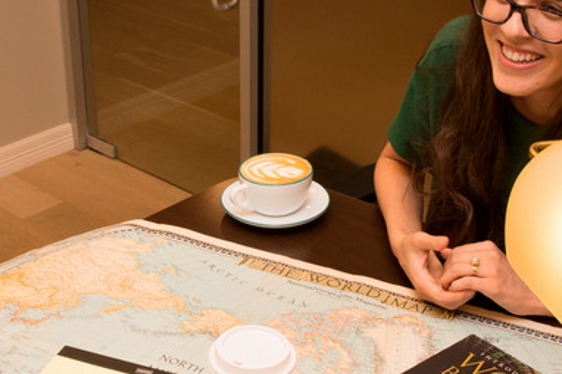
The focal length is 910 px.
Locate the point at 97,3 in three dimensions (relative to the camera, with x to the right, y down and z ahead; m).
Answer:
(-0.67, -0.67, 3.34)

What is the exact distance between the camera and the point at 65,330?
47.9 inches

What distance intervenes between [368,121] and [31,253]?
144 cm

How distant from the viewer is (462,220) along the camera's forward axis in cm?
159

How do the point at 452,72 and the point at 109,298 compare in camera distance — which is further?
the point at 452,72

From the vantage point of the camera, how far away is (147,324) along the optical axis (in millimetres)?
1228

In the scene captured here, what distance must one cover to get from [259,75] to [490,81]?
1450mm

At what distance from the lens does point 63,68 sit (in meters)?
3.53

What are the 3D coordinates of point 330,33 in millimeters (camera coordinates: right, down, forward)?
(134, -436, 2686)

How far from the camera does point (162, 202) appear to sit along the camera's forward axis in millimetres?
3254

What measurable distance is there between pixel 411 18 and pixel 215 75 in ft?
2.69

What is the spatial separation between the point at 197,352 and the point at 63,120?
260 cm

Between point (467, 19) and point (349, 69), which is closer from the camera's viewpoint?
point (467, 19)

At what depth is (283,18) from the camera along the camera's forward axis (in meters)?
2.80

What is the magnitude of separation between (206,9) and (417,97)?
143 cm

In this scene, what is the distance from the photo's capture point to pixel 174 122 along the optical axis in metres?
3.32

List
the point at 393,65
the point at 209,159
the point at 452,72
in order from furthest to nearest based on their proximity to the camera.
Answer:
the point at 209,159, the point at 393,65, the point at 452,72

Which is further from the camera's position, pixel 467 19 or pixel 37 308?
pixel 467 19

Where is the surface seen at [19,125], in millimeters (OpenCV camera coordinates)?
(-1009, -241, 3447)

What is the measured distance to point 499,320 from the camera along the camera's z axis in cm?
128

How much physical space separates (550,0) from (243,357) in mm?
734

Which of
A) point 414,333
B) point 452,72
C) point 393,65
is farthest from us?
point 393,65

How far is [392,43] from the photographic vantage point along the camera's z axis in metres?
2.54
